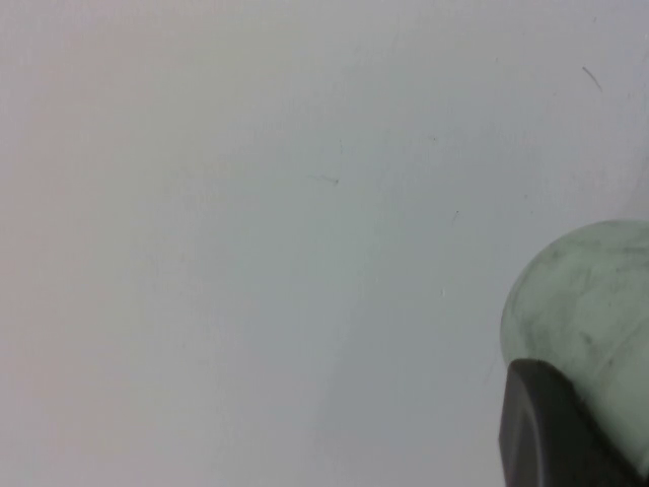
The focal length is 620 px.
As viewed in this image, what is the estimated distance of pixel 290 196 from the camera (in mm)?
492

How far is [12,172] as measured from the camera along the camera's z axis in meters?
0.442

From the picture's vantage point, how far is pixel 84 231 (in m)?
0.459

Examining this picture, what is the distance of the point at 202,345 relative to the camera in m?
0.494

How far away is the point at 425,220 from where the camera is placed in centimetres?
52.5

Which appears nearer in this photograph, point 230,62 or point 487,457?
point 230,62

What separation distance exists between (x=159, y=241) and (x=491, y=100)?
0.297m

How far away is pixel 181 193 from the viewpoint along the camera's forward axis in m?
0.471

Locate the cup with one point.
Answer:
[593, 294]

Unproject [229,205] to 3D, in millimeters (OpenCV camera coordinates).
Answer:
(-76, -34, 481)

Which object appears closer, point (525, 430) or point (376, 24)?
point (525, 430)

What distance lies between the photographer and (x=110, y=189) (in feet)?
1.504

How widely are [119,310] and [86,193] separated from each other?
9.2cm

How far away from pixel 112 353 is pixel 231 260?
116 millimetres

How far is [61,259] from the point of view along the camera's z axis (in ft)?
1.507

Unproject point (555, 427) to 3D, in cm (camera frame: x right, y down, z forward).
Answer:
(3.3, 2.6, 9.0)

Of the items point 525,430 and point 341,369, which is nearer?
point 525,430

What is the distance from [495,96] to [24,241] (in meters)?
0.389
